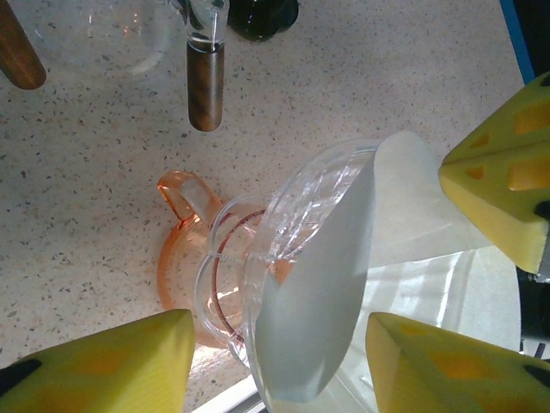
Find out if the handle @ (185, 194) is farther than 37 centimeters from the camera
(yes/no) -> No
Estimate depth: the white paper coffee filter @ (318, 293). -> 9 centimeters
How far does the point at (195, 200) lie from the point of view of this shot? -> 18 centimeters
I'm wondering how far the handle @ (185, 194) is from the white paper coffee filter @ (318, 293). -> 11 centimeters
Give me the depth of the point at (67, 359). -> 6 centimeters
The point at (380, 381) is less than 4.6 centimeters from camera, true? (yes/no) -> No
